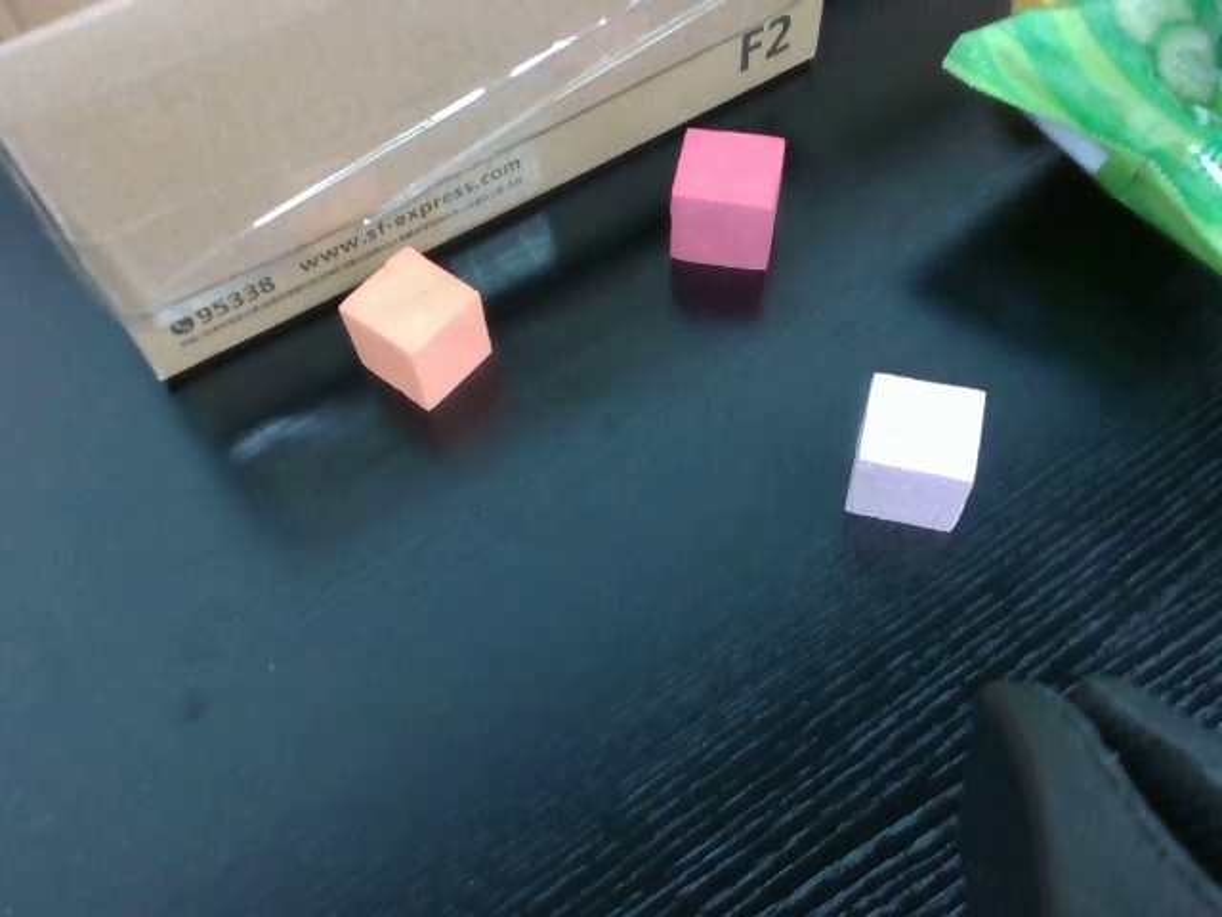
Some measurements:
[request] Jaw opening for the orange cube?
A: 5.0 centimeters
B: 10.8 centimeters
[reply] A
